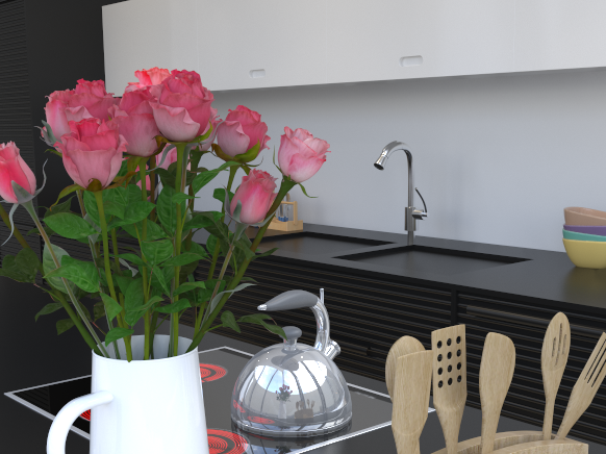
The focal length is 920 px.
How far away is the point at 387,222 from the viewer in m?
4.26

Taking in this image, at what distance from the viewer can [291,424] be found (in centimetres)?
157

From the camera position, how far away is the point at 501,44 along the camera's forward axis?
332 cm

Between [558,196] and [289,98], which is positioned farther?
[289,98]

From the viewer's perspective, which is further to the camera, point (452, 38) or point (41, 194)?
point (41, 194)

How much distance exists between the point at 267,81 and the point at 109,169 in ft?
11.5

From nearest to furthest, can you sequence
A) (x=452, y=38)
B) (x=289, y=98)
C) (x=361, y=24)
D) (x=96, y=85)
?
(x=96, y=85) → (x=452, y=38) → (x=361, y=24) → (x=289, y=98)

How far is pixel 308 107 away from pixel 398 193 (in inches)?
27.8

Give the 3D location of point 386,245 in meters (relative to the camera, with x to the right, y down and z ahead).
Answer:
(0.34, 0.08, 3.84)

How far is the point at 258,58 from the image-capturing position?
14.1 feet

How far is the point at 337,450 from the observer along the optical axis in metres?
1.50

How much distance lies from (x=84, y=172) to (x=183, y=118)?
0.10 m

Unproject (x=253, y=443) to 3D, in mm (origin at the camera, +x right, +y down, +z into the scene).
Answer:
(-82, 361, 1526)

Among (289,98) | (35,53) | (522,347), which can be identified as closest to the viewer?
(522,347)

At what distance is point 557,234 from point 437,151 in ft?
2.17

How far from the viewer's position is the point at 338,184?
14.7 ft

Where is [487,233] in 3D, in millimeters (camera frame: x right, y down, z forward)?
(752, 30, 3859)

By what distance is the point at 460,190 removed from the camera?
12.9 feet

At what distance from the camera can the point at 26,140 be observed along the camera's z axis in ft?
17.0

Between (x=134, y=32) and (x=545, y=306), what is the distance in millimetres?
3129

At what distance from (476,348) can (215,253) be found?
200cm

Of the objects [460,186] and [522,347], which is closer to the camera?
[522,347]

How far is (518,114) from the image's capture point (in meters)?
3.71
